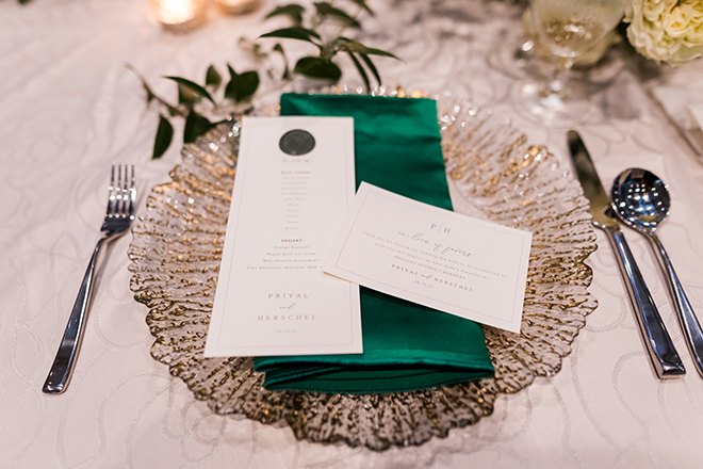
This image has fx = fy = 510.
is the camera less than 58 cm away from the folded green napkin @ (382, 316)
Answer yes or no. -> Yes
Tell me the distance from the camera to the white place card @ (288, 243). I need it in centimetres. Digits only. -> 35.9
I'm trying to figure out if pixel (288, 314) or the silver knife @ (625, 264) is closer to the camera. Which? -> pixel (288, 314)
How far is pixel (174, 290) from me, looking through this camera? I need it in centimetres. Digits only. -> 35.5
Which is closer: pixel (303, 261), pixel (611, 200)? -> pixel (303, 261)
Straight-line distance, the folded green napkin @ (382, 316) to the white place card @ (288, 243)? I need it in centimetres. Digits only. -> 8.5
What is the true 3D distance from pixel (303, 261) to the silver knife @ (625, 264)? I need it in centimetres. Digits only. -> 24.1
